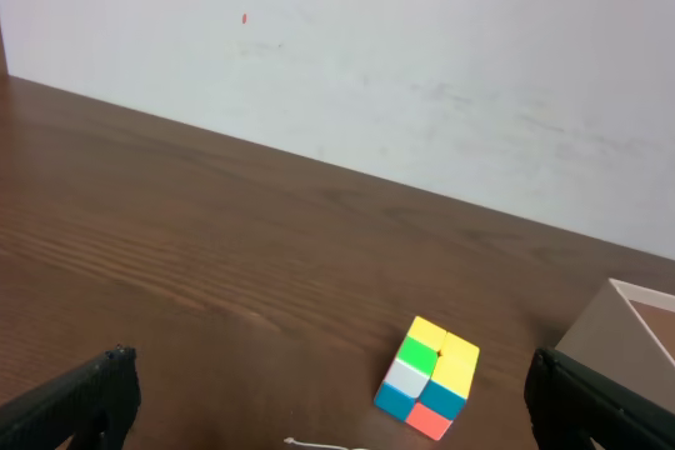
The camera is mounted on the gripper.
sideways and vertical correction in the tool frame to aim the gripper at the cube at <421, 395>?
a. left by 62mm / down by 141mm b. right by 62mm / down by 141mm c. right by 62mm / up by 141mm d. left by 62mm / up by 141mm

b.

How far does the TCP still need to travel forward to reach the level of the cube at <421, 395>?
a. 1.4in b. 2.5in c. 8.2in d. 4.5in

d.

